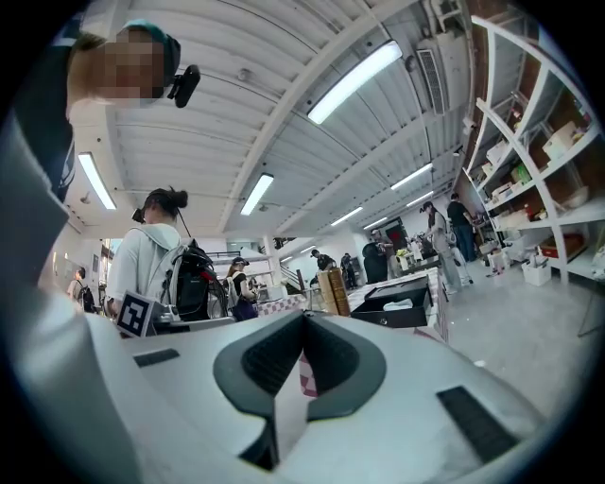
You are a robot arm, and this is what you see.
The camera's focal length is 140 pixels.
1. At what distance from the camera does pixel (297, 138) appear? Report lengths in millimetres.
1967 millimetres
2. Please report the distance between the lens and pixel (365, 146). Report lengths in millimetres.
2378 millimetres
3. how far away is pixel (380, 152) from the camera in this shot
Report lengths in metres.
2.411 metres
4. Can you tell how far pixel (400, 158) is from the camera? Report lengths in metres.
2.880 metres
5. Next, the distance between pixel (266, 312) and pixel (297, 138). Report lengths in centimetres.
278.1 centimetres
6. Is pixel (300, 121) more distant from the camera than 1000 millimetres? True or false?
true
